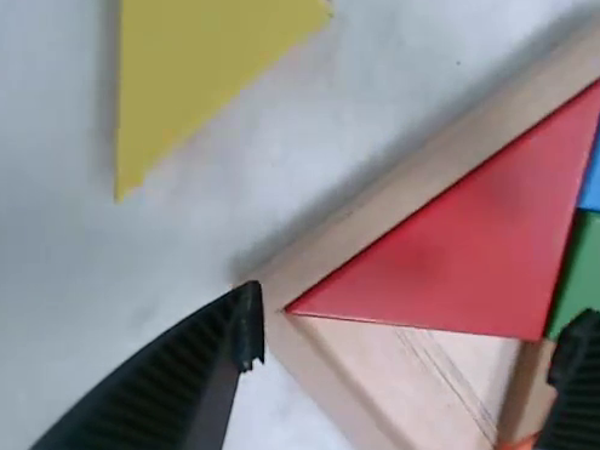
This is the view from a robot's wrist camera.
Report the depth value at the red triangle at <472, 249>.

14.4 centimetres

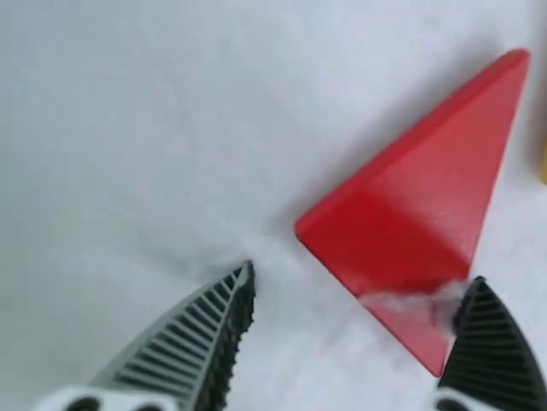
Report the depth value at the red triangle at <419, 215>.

10.4 centimetres

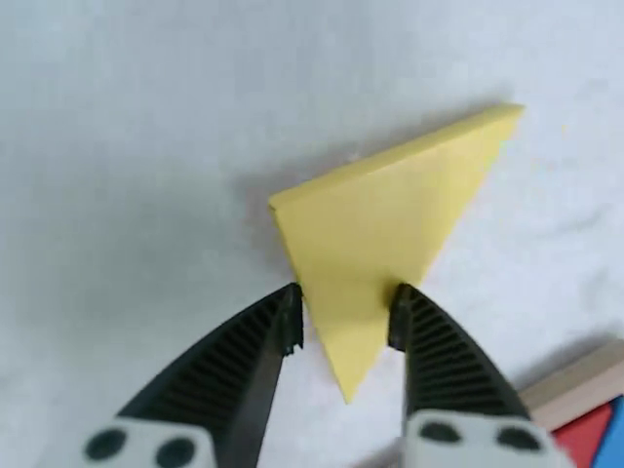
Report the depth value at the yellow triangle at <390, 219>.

12.3 centimetres

